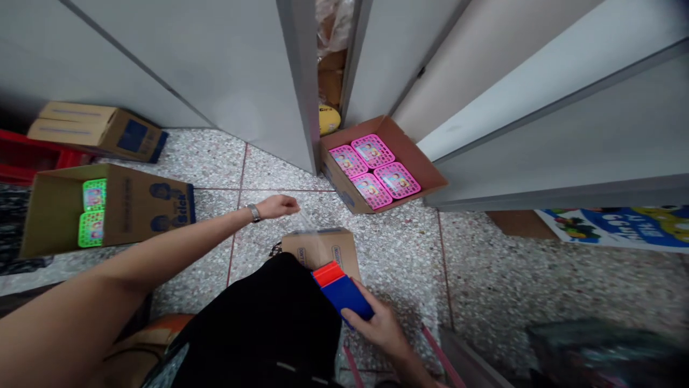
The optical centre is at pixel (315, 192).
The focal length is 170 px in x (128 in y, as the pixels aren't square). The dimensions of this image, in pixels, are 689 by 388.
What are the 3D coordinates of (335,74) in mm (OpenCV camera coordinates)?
(93, -731, 789)

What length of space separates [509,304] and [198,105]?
2318 millimetres

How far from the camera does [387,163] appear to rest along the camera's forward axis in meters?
0.765

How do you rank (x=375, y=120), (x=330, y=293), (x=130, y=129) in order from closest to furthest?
1. (x=330, y=293)
2. (x=375, y=120)
3. (x=130, y=129)

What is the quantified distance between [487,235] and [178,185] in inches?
72.50

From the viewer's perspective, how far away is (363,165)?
0.768 meters

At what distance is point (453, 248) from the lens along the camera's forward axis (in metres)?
0.965

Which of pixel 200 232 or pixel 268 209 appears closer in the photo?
pixel 200 232

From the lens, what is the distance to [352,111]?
934 millimetres

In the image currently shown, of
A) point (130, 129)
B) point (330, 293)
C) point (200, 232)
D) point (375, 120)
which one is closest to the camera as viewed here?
point (200, 232)

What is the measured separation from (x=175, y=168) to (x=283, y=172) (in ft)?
2.439

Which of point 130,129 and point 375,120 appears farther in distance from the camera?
point 130,129

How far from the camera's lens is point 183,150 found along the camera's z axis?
3.759 feet

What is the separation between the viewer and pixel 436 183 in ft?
2.127

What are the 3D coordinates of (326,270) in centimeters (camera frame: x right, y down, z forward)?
(2.0, 20.2, 33.1)

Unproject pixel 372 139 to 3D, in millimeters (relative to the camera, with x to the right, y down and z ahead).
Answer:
(264, -329, 787)

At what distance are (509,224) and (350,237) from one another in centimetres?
92.3

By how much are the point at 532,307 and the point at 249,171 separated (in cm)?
189.6

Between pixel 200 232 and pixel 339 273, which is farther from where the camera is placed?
pixel 339 273

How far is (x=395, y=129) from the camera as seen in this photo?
661 mm

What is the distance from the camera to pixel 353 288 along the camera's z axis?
327 millimetres

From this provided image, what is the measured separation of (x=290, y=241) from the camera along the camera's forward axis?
0.711 metres

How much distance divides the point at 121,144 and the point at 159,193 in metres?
0.462
